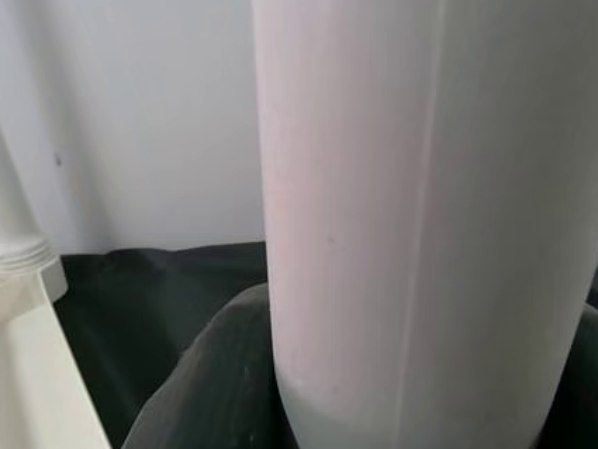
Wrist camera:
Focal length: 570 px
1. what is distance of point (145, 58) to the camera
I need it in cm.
49.9 centimetres
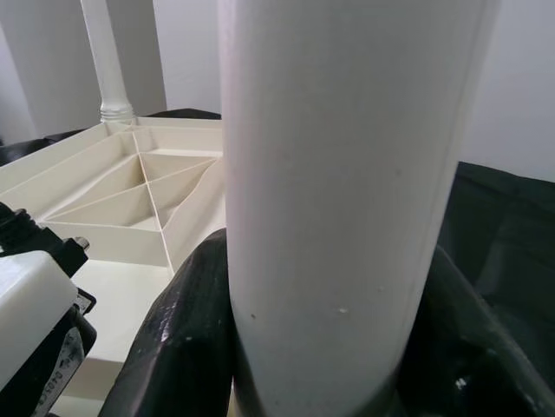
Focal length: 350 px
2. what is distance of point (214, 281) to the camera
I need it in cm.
6.2 centimetres
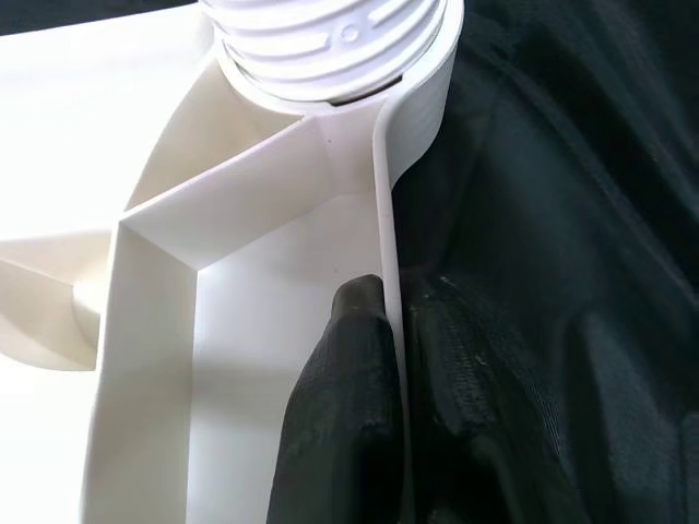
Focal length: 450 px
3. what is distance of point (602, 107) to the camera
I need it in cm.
12.5 centimetres
